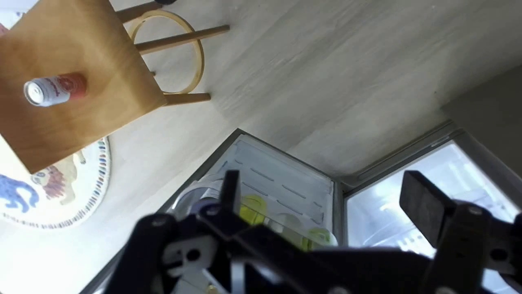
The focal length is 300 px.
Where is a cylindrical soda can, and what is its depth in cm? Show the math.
Location: (49, 91)
Edge pixels: (53, 76), (57, 103)
Size in pixels = √((57 − 53)² + (103 − 76)²) = 27 px
Physical size ≈ 6.5 cm
Distance = focal length × physical size ÷ size in pixels = 300 × 6.5 ÷ 27 = 72.2 cm
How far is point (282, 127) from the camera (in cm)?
137.1
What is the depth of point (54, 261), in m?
2.079
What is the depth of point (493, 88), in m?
1.029
